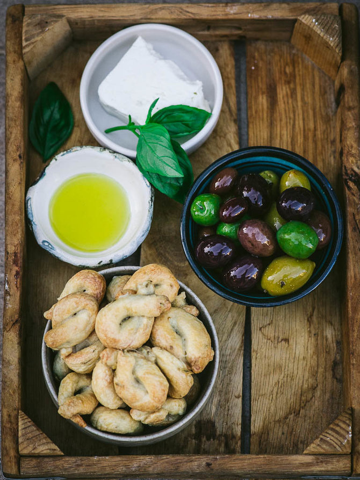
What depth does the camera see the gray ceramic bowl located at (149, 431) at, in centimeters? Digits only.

50.7

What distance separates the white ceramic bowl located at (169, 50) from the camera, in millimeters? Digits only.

576

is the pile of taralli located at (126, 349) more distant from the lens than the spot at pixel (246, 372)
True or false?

false

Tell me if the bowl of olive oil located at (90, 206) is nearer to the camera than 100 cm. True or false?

true

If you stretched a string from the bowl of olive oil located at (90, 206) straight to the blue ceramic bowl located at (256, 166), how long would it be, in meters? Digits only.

0.124

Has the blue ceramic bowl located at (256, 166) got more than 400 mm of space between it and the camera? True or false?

true

